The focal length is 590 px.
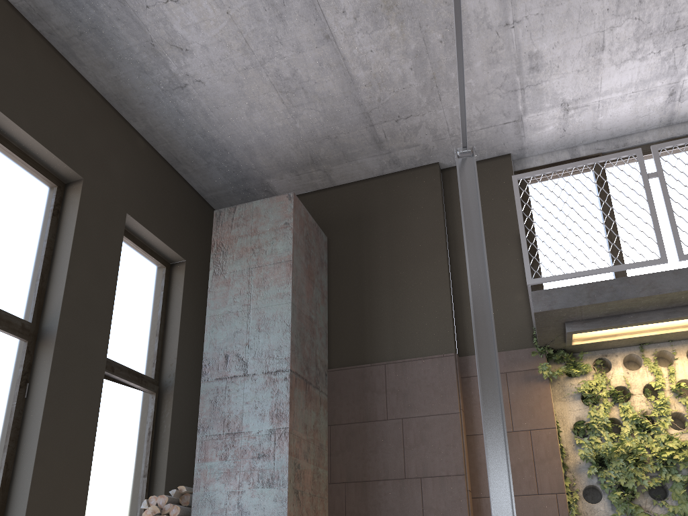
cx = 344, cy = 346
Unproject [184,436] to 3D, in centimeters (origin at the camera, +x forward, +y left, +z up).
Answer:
(532, 144, -81)

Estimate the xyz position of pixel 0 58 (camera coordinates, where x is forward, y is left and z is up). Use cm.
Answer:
(392, 229, 192)

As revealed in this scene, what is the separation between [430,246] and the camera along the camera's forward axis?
5.44m

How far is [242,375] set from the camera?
4.70 meters

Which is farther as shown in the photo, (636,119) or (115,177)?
(636,119)

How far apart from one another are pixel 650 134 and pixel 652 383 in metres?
2.35

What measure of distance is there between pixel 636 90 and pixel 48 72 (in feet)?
15.2

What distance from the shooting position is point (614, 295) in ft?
13.0

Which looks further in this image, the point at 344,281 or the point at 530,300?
the point at 344,281

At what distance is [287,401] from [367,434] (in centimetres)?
89

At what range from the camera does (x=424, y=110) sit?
16.7 feet

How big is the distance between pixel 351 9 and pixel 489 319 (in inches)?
132

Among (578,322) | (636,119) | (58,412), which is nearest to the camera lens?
(58,412)

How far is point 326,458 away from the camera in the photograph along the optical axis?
5.04 meters

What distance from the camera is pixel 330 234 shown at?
587 cm

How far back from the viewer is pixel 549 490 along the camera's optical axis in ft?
14.8

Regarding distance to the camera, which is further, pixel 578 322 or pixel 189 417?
pixel 189 417

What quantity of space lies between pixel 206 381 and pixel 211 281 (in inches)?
36.4

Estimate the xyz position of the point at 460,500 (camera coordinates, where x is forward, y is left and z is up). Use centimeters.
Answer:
(459, -91, -119)

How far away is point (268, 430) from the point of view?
4.46 m

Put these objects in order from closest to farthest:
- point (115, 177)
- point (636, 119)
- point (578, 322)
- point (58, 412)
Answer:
1. point (58, 412)
2. point (578, 322)
3. point (115, 177)
4. point (636, 119)

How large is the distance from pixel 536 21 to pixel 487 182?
1553 mm

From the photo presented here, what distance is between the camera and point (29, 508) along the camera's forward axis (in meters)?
3.67
